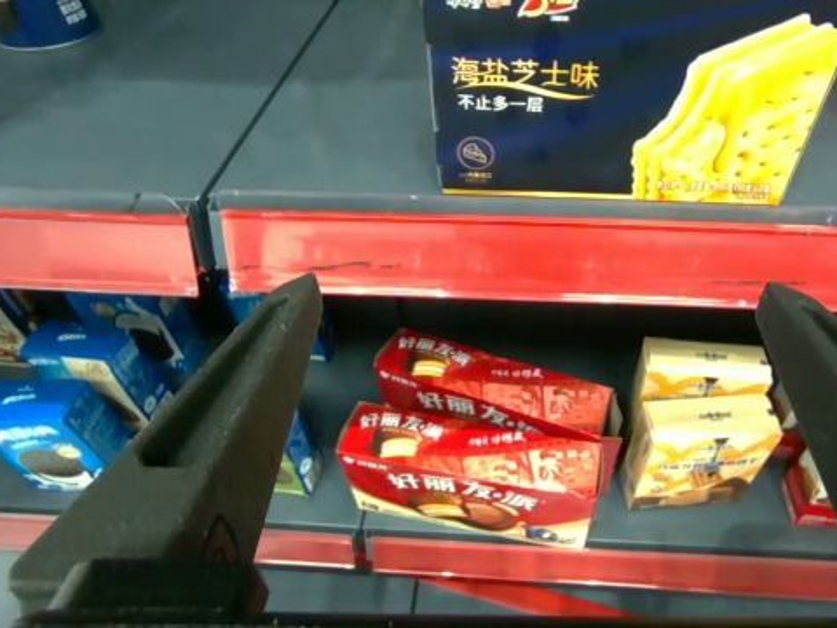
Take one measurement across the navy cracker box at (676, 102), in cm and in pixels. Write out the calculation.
True span ≈ 15.9 cm
Opposite edges: (433, 102), (822, 102)
Apparent span = 822 - 433 = 389 px
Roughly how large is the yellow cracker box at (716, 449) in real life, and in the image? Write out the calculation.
True span ≈ 13.4 cm
Opposite edges: (626, 456), (774, 445)
Apparent span = √((774 - 626)² + (456 - 445)²) = 148 px
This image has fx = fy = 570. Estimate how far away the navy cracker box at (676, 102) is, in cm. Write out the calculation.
Distance from the camera = focal length · true span / apparent span = 570 · 15.9 / 389 = 23.3 cm
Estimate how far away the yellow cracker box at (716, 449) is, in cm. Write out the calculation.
Distance from the camera = focal length · true span / apparent span = 570 · 13.4 / 148 = 51.6 cm
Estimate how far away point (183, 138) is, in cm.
31.5
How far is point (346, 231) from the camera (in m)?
0.274
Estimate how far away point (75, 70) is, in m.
0.375
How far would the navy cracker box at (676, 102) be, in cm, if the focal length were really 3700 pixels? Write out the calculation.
Distance from the camera = focal length · true span / apparent span = 3700 · 15.9 / 389 = 151.2 cm
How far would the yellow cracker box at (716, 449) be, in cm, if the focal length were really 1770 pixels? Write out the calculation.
Distance from the camera = focal length · true span / apparent span = 1770 · 13.4 / 148 = 160.3 cm
